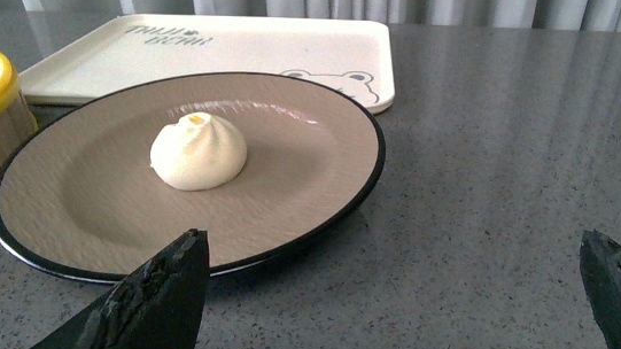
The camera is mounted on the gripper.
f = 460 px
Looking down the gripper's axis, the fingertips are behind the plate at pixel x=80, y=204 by 131 millimetres.
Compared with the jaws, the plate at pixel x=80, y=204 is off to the left.
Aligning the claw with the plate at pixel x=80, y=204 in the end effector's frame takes 162 millimetres left and 93 millimetres down.
